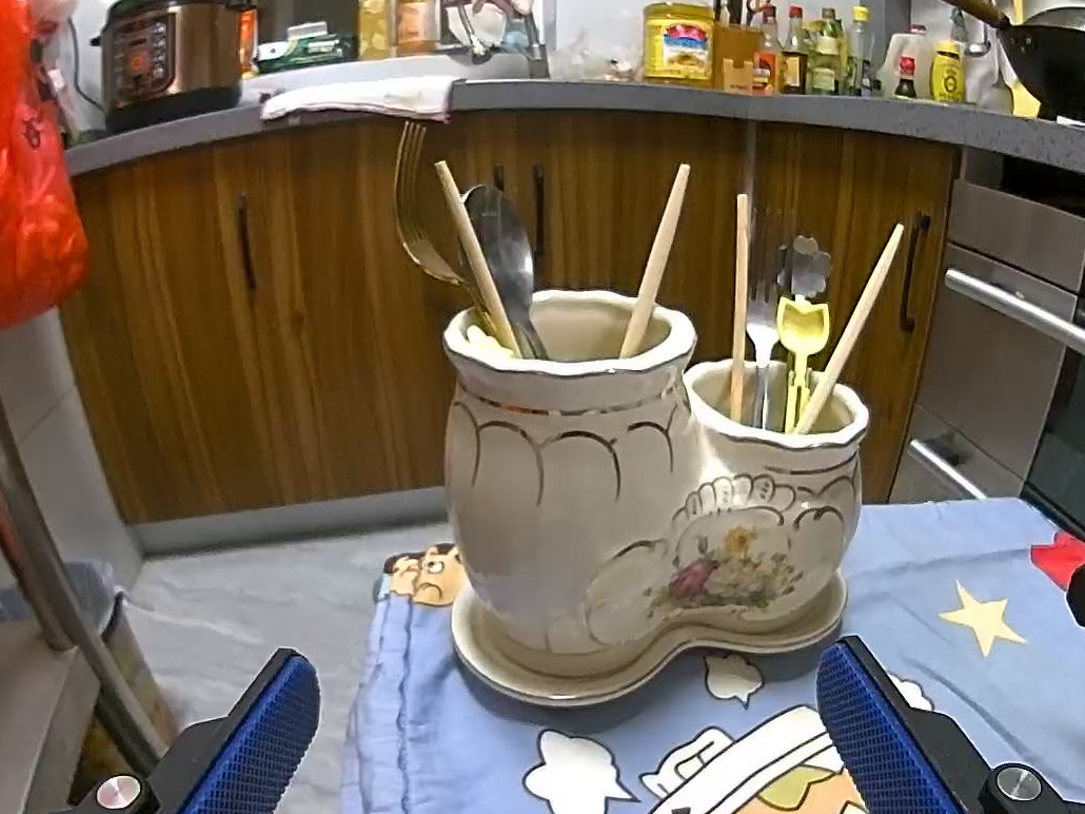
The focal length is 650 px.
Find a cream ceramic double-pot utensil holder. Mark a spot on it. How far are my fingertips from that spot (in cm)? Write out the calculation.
Where the fingertips would meet: pixel (570, 644), depth ≈ 13.1 cm
Cream ceramic double-pot utensil holder: pixel (634, 493), depth ≈ 20.4 cm
Ahead = object depth − fingertip depth = 20.4 − 13.1 = 7.3 cm
Right of the fingertips ≈ 2.0 cm
Down from the fingertips ≈ -2.9 cm
Straight-line distance = √(ahead² + right² + down²) = √(7.3² + 2.0² + (-2.9)²) = 8.1 cm
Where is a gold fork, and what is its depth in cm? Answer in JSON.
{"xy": [428, 256], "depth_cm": 21.5}
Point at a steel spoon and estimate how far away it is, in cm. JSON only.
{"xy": [500, 258], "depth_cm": 21.9}
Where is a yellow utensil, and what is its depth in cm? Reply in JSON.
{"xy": [802, 335], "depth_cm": 27.3}
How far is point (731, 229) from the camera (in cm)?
106.5
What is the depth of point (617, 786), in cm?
22.7
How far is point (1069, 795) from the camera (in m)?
0.195
